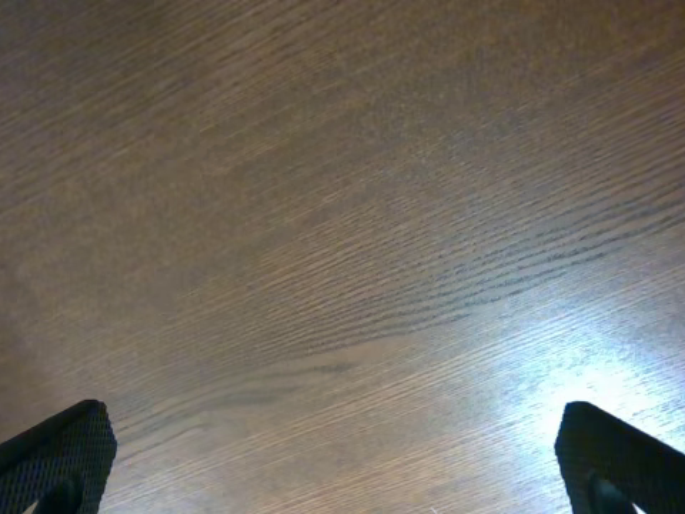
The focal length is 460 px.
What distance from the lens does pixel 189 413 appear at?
289mm

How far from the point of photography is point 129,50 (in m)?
0.243

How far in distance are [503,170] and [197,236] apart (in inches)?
6.84

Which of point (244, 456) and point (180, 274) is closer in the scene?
point (180, 274)

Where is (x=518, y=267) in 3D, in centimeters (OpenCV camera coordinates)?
(9.9, 0.6, 26.3)

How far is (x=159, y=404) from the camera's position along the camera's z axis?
0.288 meters

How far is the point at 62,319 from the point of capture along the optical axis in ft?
0.910

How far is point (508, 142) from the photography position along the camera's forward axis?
24.8 centimetres

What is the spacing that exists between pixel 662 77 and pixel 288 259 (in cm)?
21.8

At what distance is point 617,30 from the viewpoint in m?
0.235

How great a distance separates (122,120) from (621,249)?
28.5 centimetres

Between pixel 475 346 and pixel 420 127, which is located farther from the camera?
pixel 475 346

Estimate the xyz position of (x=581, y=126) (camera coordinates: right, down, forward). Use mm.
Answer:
(126, -69, 245)

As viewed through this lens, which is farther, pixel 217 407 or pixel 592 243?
pixel 217 407

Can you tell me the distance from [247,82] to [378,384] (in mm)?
189

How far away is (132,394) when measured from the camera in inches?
11.31

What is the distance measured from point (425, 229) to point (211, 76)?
0.142 metres

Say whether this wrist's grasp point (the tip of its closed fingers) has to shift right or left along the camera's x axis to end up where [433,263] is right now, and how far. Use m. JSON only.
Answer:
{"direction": "right", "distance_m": 0.053}

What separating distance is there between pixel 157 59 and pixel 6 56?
0.084m

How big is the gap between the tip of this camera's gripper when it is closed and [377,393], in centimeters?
19.5

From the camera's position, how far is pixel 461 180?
25.3 centimetres

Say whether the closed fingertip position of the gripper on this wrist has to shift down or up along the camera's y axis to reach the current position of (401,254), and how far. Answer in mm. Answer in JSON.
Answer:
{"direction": "up", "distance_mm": 36}

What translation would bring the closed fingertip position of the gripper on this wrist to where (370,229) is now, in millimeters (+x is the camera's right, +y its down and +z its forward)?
(18, -50, 165)

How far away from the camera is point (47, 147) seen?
255 mm

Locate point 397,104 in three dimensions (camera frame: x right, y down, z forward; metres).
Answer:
(0.029, -0.080, 0.245)
